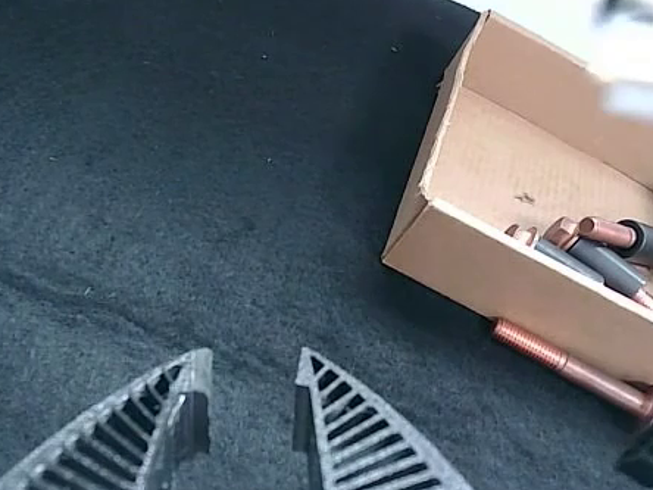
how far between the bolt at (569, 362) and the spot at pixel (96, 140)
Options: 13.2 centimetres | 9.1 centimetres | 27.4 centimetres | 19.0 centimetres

19.0 centimetres

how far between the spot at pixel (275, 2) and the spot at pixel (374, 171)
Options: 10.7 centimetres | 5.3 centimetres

10.7 centimetres

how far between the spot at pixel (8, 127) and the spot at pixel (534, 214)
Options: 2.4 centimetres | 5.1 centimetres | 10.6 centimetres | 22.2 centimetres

22.2 centimetres

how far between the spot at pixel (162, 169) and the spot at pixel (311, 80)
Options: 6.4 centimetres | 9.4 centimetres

9.4 centimetres

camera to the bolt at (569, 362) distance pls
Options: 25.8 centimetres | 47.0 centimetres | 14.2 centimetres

25.8 centimetres

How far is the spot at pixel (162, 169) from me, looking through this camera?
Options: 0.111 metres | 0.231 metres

0.231 metres

